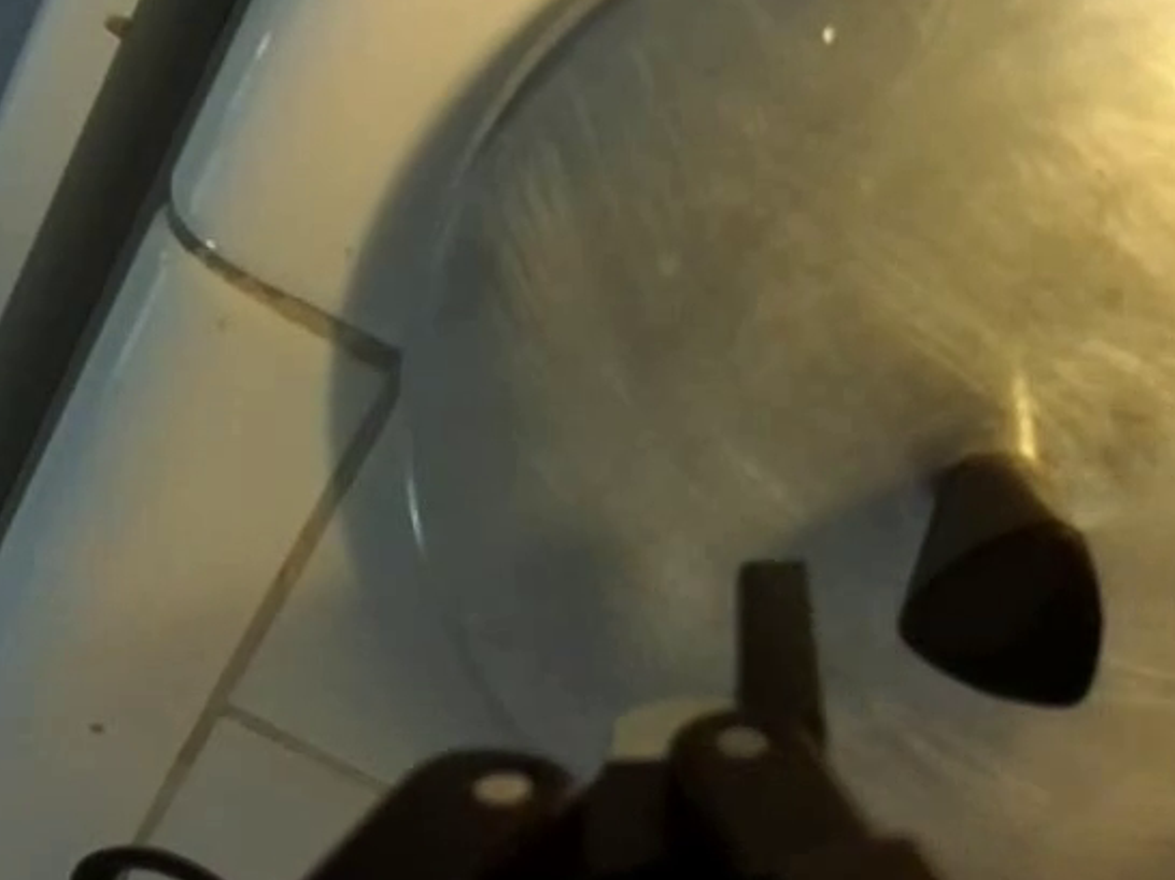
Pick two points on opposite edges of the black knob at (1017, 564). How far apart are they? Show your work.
Actual size ≈ 2.3 cm
Edges: (985, 692), (1036, 492)
Size in the image = √((1036 − 985)² + (692 − 492)²) = 206 px
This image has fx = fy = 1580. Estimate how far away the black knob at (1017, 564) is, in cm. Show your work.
Distance from the camera = focal length × actual size / size in the image = 1580 × 2.3 / 206 = 17.6 cm
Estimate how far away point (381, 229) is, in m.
0.216
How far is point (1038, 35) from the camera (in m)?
0.178
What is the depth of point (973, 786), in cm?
21.4
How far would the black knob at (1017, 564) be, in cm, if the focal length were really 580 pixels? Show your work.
Distance from the camera = focal length × actual size / size in the image = 580 × 2.3 / 206 = 6.5 cm
